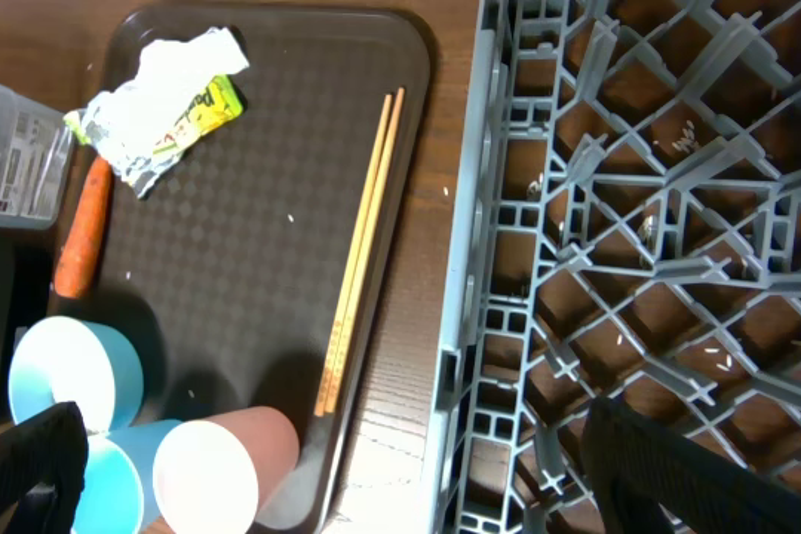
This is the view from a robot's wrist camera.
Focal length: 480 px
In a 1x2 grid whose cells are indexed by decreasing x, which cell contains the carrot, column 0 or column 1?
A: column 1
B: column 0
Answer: A
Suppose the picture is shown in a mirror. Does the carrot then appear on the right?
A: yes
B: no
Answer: A
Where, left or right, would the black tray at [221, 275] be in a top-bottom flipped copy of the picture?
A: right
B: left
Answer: B
